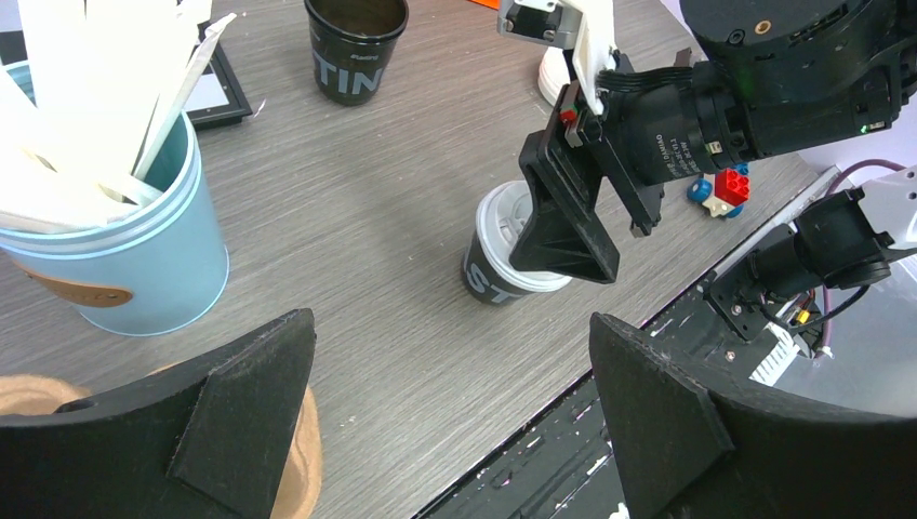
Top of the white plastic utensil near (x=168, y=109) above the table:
8.6 in.
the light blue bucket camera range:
10.3 in.
